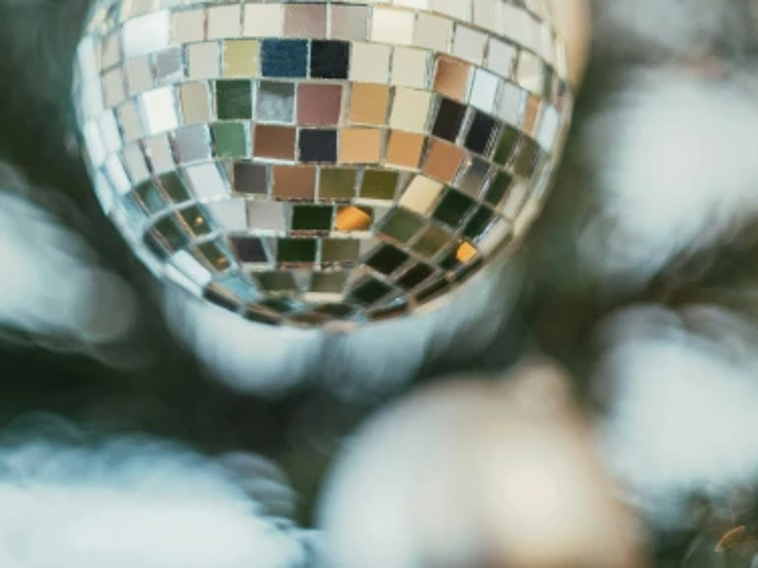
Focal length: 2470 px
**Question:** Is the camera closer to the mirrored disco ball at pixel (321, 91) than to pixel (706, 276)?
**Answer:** Yes.

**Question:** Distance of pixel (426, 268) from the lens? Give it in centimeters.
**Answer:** About 32.2 centimeters.

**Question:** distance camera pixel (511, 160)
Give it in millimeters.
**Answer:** Looks like 320 millimeters.

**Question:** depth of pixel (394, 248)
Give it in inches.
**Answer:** Depth: 12.5 inches.

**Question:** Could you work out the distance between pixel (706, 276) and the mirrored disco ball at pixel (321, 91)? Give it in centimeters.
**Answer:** Somewhere around 16.0 centimeters.

